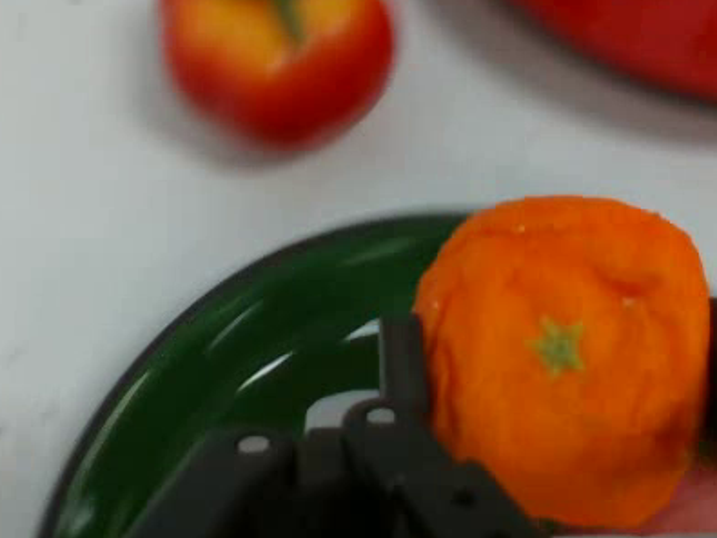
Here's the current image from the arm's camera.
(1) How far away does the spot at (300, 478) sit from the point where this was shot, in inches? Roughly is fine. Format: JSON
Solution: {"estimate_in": 5}
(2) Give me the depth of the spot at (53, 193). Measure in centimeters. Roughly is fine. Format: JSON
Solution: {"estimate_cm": 36}
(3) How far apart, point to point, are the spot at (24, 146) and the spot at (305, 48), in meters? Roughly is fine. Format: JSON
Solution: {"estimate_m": 0.11}
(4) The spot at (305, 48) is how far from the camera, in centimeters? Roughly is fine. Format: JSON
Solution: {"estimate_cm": 31}
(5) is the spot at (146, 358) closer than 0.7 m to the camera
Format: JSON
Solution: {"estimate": true}
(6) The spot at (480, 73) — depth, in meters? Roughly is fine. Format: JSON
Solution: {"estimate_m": 0.37}
